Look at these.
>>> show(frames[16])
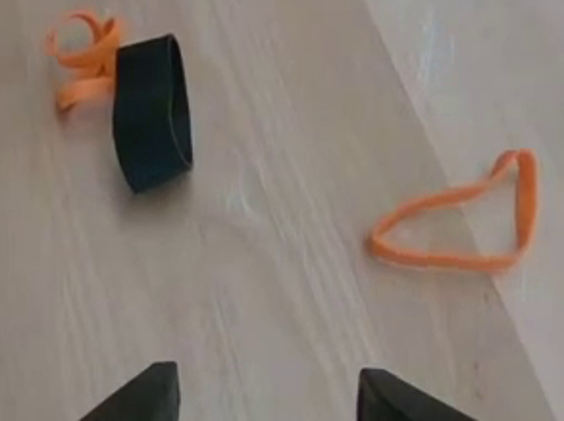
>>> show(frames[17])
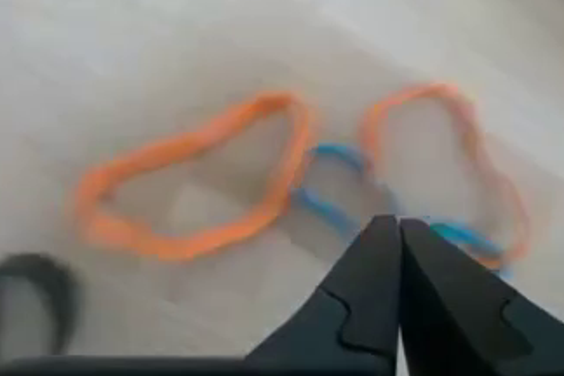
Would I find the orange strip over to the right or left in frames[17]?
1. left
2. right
1. left

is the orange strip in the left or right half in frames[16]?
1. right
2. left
1. right

